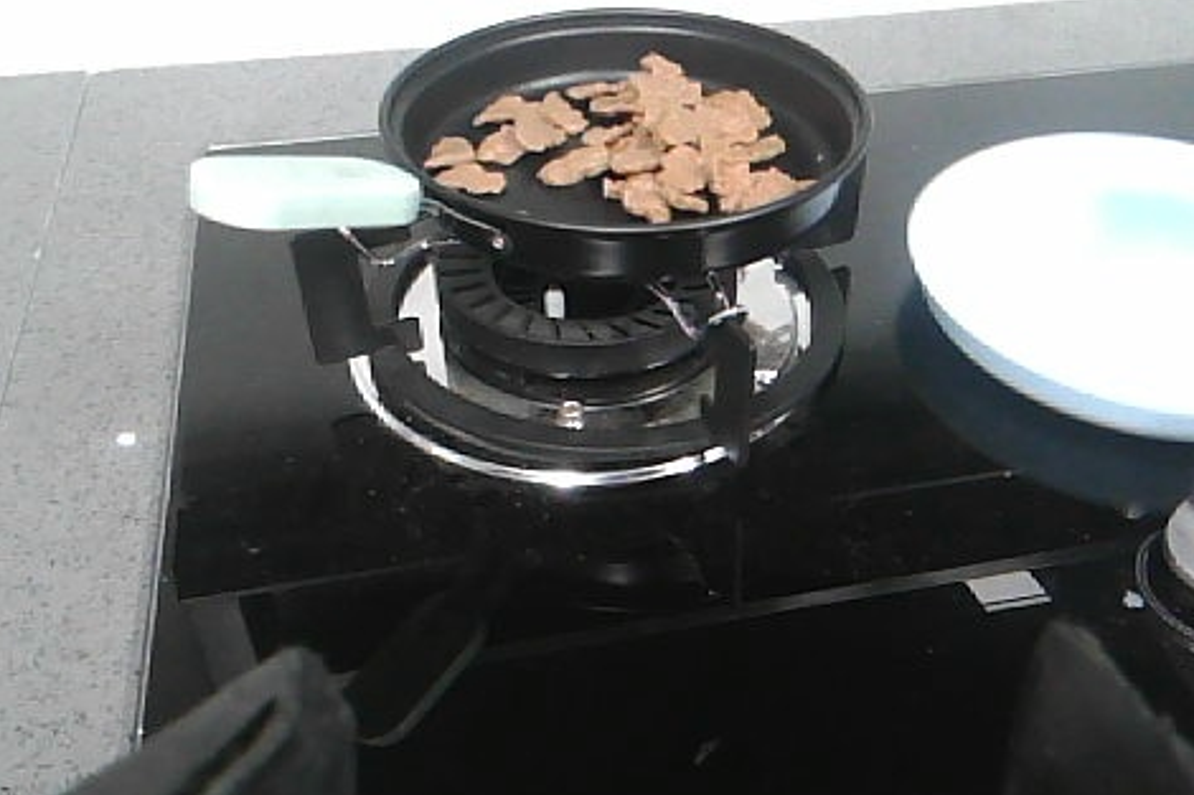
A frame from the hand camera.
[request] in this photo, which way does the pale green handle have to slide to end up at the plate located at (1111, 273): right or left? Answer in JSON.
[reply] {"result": "right"}
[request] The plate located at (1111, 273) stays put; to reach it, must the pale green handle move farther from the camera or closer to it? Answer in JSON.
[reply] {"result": "farther"}
